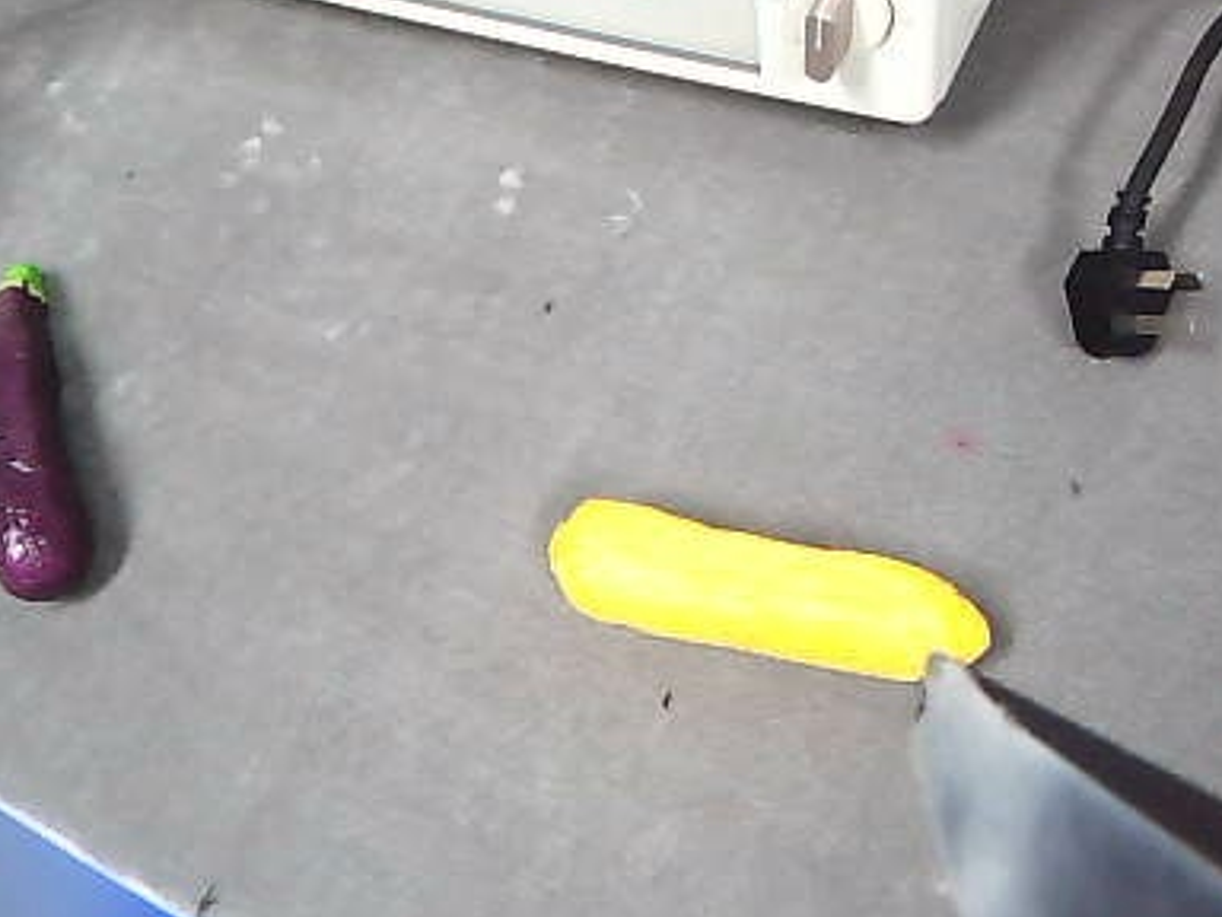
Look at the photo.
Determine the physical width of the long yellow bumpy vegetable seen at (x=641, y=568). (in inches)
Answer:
1.3 inches
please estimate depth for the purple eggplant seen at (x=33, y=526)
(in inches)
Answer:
20.3 inches
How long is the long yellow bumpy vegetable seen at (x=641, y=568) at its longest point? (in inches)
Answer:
5.2 inches
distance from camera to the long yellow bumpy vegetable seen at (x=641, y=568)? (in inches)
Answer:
17.6 inches
